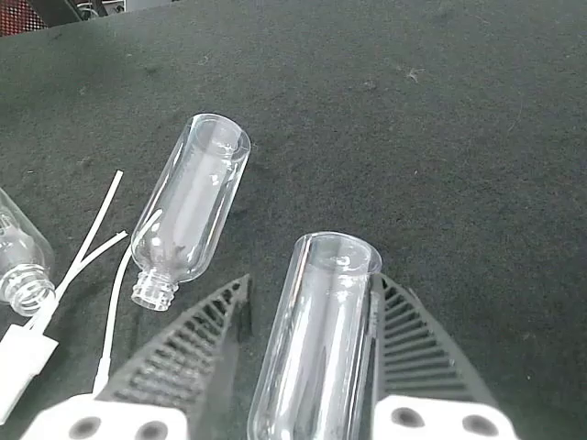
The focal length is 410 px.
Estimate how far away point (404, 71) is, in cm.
27.7
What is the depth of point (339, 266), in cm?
17.4
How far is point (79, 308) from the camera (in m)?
0.217
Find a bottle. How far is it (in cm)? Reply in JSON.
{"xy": [196, 187], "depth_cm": 21.5}
